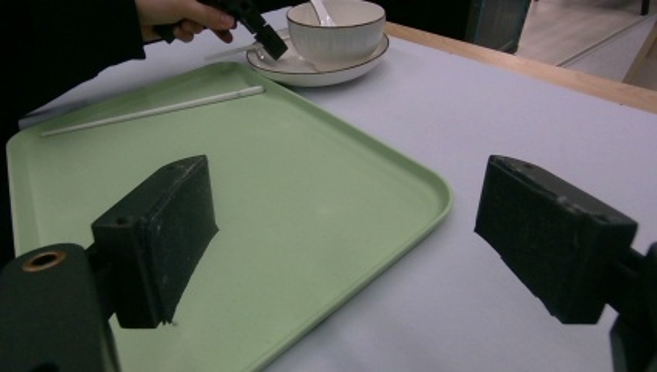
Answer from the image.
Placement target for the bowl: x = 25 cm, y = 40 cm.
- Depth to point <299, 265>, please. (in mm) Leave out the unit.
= 215
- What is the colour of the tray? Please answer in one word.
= Green
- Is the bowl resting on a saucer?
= Yes, it is.
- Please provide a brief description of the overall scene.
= A tray with a slender white stick lying on it rests on a pale table surface, with a bowl and saucer just beyond it. A hand holding a black device reaches in near the saucer, and two dark gripper jaws are visible in the foreground.
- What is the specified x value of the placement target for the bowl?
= 25 cm
